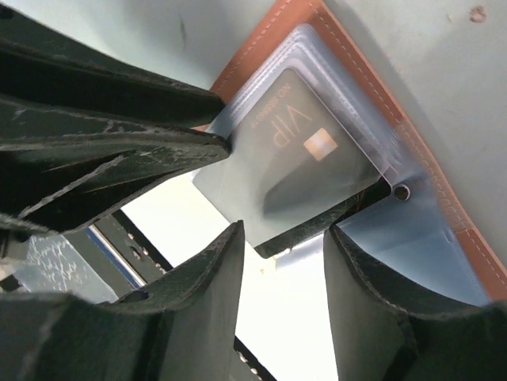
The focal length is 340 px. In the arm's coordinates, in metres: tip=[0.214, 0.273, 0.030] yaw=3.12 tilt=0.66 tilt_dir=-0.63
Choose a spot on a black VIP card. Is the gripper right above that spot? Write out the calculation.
Black VIP card: pixel (296, 170)
Spot straight below the gripper: (288, 224)
Offset right in the picture: about 0.004 m
Offset up in the picture: about 0.029 m
Picture right, in the arm's axes = (cos(yaw), sin(yaw)) = (cos(3.12), sin(3.12)) = (-1.000, 0.022)
Picture up, in the arm's axes = (-sin(yaw), cos(yaw)) = (-0.022, -1.000)
Move = offset right * picture right + offset up * picture up = 0.004 * (-1.000, 0.022) + 0.029 * (-0.022, -1.000) = (-0.005, -0.029) m
New position = tip + move = (0.214, 0.273) + (-0.005, -0.029) = (0.209, 0.244) m
Distance to move = sqrt((-0.005)^2 + (-0.029)^2) = 0.029 m
Lined up (within 0.02 m)? 0.029 >= 0.02, so no
